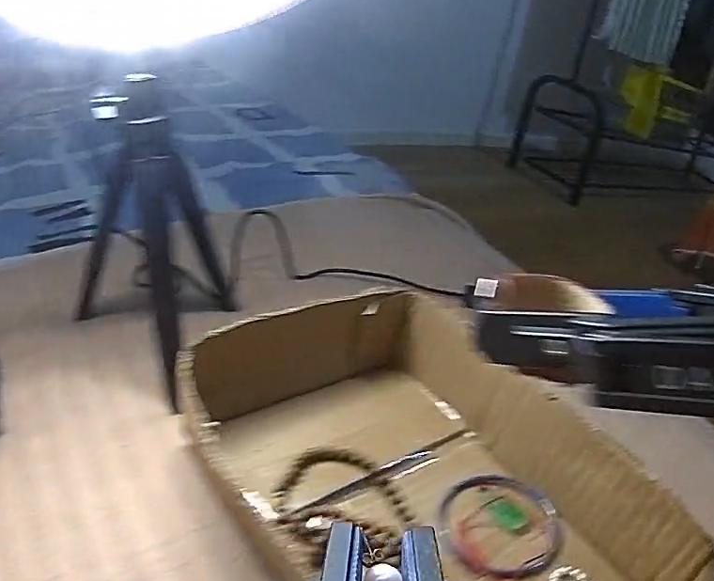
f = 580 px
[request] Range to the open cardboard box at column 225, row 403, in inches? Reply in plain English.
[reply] Approximately 12.8in.
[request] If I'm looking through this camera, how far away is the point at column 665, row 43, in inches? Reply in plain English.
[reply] Looks like 71.9in.
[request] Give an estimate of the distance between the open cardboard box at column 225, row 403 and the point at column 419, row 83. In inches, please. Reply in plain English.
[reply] Around 72.6in.
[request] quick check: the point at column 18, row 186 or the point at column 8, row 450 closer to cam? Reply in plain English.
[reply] The point at column 8, row 450.
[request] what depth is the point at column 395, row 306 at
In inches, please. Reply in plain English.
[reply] Maybe 14.9in.
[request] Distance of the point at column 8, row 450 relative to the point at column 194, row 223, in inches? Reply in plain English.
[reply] Somewhere around 7.6in.
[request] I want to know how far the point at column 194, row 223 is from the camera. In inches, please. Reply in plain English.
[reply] 15.3in.
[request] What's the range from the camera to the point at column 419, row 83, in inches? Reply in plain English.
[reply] Around 77.1in.
